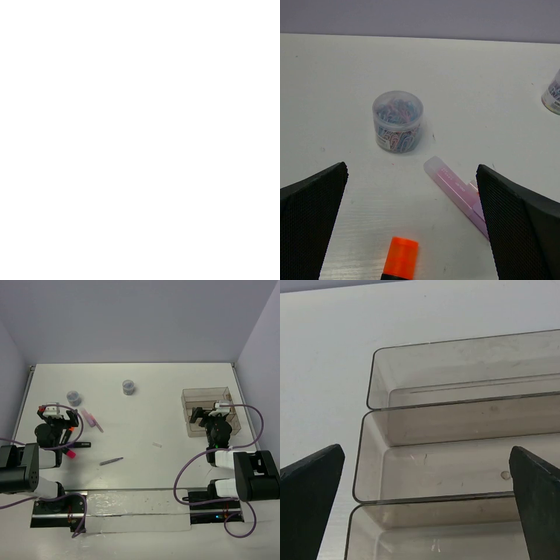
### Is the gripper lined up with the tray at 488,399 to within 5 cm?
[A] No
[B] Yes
A

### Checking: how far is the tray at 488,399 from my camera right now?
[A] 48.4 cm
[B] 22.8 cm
B

